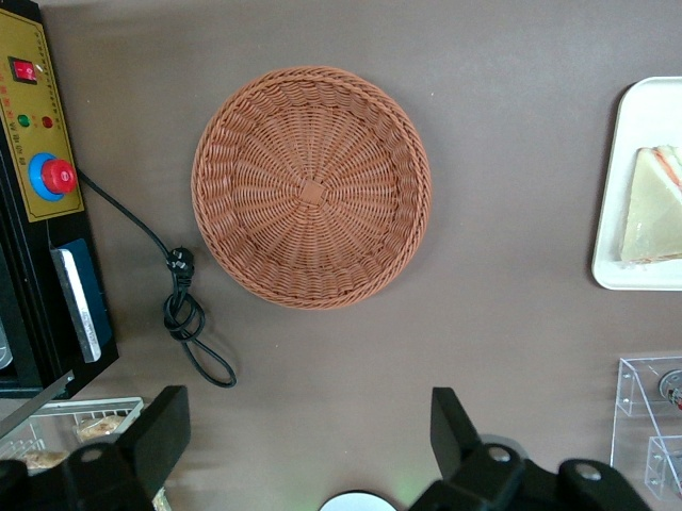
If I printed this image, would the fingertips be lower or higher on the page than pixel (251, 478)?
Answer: In the image, the fingertips appear higher than pixel (251, 478).
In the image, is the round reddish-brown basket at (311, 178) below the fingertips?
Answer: No.
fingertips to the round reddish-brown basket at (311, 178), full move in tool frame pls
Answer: Go 2.7 centimetres to the left, 9.6 centimetres up and 38.9 centimetres forward.
